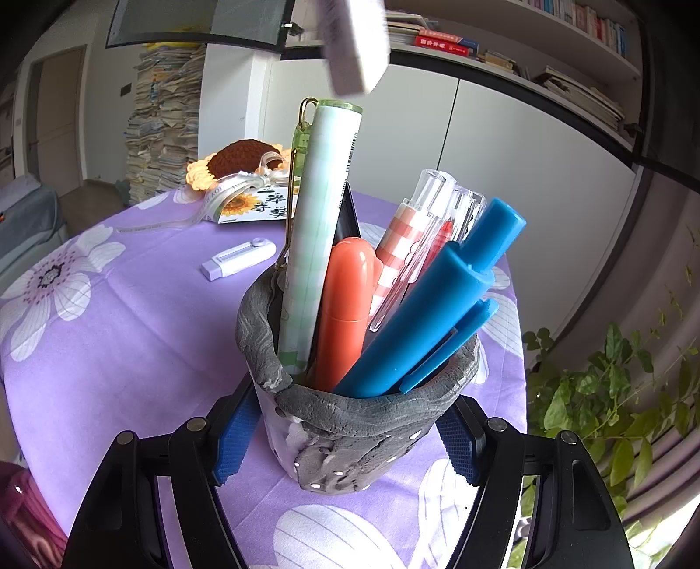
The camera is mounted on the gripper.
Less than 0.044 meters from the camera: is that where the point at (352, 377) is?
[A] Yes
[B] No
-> B
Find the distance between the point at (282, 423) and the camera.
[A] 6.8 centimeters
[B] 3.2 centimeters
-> A
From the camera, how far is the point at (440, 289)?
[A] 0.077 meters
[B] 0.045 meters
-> B
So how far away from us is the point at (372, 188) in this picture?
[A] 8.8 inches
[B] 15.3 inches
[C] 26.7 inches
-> C
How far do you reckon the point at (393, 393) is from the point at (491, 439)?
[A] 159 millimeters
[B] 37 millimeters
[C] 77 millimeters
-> B
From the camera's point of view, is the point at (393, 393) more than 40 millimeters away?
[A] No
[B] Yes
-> B
